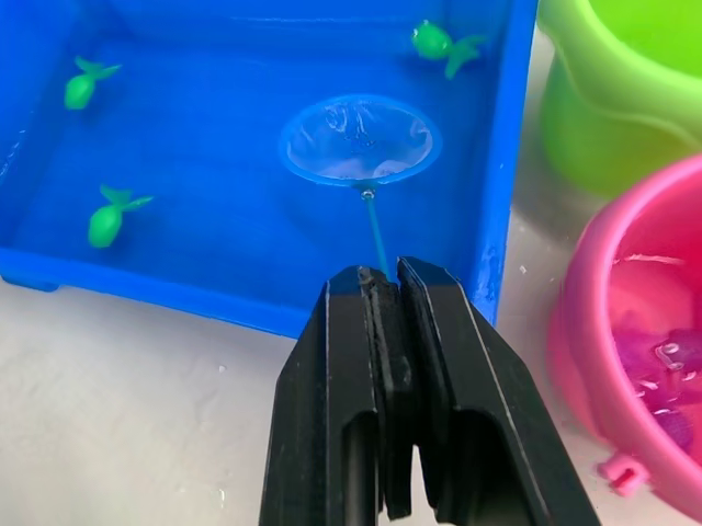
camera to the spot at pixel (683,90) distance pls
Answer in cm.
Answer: Roughly 13.7 centimetres
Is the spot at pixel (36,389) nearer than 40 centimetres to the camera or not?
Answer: Yes
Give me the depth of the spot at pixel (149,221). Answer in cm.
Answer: Roughly 24.3 centimetres
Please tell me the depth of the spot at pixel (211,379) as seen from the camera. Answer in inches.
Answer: Roughly 8.9 inches
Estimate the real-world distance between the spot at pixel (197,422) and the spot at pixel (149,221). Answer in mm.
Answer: Roughly 114 millimetres
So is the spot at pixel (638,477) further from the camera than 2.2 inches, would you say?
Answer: Yes
